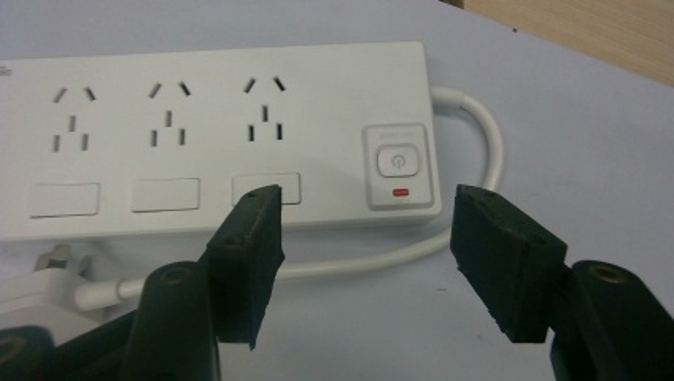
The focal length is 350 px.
In this image, is the power button near column 396, row 156 narrower than 28 mm?
Yes.
Quick check: how far is the plug near column 38, row 305 from the small red light near column 401, row 192 (mm)? Number only.
148
